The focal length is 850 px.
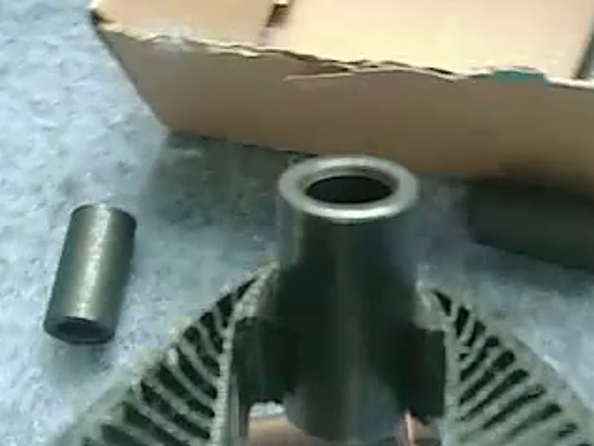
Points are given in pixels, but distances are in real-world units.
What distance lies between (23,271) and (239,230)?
0.062m

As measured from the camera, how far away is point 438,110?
209 mm

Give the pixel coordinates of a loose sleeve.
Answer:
(91, 273)

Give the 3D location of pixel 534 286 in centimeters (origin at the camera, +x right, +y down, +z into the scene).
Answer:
(6.0, 1.6, 21.2)

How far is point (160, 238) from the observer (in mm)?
248

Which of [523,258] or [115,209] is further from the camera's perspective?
[115,209]

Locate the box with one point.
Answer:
[397,108]

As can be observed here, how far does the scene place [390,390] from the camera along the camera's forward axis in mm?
115

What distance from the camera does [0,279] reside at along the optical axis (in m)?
0.253

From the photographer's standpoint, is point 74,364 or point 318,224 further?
point 74,364

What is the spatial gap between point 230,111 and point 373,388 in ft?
0.470

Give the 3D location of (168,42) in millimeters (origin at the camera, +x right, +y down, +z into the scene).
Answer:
(-33, -46, 219)

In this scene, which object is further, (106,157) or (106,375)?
(106,157)

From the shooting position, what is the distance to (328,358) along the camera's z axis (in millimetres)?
111

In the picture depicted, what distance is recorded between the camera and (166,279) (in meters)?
0.240

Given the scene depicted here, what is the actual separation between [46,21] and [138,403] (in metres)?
0.241

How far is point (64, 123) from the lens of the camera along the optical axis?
0.280 m

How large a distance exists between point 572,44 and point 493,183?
6.1cm

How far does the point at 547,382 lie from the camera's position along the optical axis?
0.099 meters
